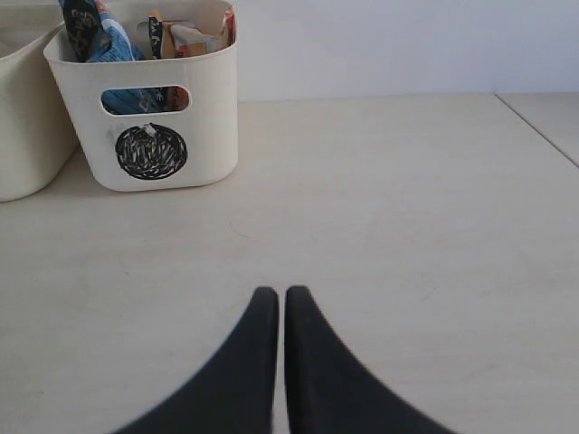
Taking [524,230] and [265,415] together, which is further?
[524,230]

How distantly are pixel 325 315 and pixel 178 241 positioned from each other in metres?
0.155

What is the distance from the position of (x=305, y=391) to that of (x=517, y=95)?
28.31 inches

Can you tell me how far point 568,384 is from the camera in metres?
0.289

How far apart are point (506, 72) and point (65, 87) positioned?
1.936ft

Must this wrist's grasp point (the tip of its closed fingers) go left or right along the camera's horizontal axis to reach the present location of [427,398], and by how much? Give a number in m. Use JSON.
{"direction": "right", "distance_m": 0.088}

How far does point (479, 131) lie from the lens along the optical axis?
583mm

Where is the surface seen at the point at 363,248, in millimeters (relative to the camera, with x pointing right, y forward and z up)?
(67, 398, -44)

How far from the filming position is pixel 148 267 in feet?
1.252

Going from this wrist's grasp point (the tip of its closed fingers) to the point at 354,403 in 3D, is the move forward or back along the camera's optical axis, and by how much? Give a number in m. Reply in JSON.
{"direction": "back", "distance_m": 0.054}

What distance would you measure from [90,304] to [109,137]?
0.524 ft

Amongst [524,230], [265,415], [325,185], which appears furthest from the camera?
[325,185]

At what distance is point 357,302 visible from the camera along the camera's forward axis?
347 mm

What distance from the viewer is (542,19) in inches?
24.39

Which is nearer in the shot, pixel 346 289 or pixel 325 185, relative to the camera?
pixel 346 289

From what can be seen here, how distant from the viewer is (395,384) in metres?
0.290

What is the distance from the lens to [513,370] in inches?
11.76

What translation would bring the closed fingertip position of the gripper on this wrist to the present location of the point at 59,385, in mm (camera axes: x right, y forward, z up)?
(-148, 173, -90)

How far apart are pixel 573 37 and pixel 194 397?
29.58 inches

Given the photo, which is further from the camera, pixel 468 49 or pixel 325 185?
pixel 468 49

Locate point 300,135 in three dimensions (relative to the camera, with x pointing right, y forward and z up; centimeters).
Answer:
(1.6, 58.1, 8.3)

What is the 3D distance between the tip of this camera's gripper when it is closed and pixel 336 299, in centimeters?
23.7

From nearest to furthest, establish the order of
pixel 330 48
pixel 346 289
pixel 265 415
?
pixel 265 415
pixel 346 289
pixel 330 48

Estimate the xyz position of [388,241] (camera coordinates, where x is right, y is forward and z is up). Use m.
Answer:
(0.091, 0.405, -0.039)

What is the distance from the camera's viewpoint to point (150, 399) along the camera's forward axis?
28.5 cm

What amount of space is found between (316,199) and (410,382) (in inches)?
8.40

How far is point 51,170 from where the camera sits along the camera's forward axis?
19.00 inches
